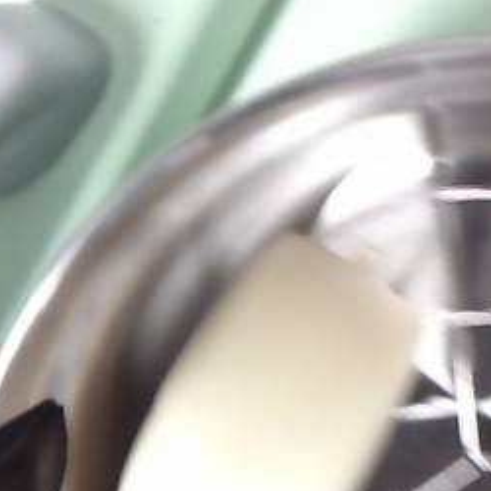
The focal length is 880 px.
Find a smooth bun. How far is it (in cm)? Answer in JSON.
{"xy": [262, 425], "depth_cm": 13.4}
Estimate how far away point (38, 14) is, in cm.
16.0
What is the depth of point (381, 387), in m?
0.137
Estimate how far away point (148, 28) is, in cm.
16.9
